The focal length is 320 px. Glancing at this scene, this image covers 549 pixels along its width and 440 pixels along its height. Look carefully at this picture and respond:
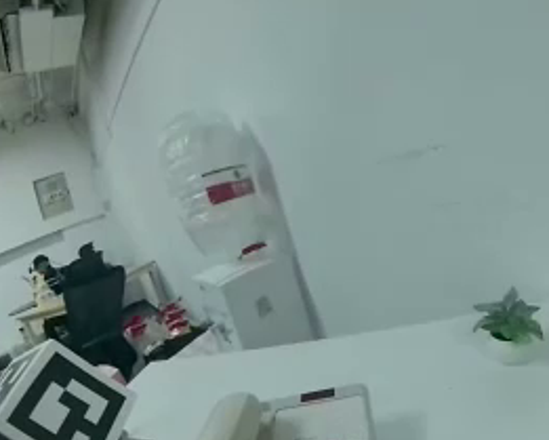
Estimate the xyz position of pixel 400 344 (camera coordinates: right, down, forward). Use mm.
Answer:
(207, 205, 474)

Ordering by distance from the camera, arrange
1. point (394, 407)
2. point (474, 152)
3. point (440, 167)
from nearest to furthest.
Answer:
1. point (394, 407)
2. point (474, 152)
3. point (440, 167)

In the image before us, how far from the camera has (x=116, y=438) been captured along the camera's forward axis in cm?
15.9

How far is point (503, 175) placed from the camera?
48.1 centimetres

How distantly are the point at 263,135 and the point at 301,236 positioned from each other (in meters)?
0.349

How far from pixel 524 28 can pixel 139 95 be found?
83.70 inches

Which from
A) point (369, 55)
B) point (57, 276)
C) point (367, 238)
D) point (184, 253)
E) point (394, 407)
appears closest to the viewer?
point (394, 407)

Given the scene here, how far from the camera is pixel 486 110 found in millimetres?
483

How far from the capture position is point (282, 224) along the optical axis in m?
1.094

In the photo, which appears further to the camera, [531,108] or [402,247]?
[402,247]

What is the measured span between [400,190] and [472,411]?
1.641 feet

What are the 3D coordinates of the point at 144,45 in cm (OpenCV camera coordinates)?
(-76.6, -100.4, 179.8)

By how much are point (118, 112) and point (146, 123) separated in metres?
0.793

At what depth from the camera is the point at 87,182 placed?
4514 millimetres

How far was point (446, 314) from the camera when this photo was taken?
0.644m

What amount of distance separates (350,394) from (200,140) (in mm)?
905

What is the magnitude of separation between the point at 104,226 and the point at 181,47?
387.2 cm

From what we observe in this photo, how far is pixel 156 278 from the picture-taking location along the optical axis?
318.0 centimetres

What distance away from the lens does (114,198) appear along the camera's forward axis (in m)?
3.961

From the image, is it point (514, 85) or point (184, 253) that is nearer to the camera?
point (514, 85)

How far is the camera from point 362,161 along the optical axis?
0.751 metres

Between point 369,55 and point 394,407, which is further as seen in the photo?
point 369,55

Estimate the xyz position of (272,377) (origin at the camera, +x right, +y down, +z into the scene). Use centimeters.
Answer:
(-1.2, 26.4, 50.2)
